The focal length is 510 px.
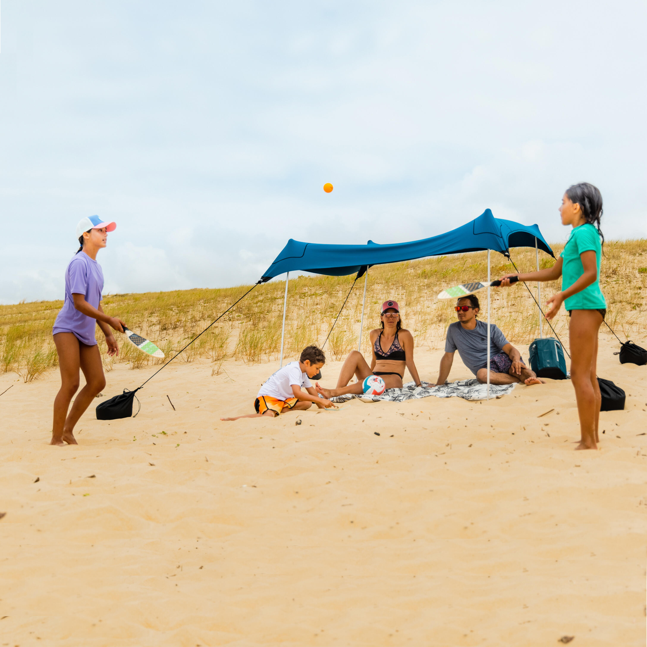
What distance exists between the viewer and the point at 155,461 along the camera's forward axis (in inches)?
156

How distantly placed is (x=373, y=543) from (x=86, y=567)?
136cm

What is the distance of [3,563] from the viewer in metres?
2.39

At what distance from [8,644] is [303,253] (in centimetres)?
537

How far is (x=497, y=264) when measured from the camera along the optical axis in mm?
16922

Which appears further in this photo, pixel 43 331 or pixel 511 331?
pixel 43 331

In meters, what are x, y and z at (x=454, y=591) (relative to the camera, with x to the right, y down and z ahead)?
(0.52, 1.07, 2.03)

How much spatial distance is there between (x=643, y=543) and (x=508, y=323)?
8.10 meters

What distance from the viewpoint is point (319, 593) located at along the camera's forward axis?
2.11m

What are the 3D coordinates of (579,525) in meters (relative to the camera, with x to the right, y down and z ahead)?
(1.24, 0.98, 2.49)

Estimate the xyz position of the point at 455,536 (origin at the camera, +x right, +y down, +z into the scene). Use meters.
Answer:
(0.66, 1.07, 2.58)

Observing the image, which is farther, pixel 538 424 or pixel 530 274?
pixel 538 424

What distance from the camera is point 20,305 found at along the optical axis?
29.0 metres

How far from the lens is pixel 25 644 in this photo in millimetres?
1809

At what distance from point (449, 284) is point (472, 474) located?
11460 millimetres

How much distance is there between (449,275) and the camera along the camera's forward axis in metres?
15.2

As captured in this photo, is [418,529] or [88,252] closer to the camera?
[418,529]

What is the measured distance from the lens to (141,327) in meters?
13.3

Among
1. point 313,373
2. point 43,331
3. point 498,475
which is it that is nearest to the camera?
point 498,475

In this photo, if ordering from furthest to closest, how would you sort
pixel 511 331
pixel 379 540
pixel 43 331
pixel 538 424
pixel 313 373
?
pixel 43 331 > pixel 511 331 > pixel 313 373 > pixel 538 424 > pixel 379 540

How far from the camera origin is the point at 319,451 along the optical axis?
4.00 meters

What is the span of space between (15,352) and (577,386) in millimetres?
10145

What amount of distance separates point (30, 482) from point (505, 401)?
420 cm
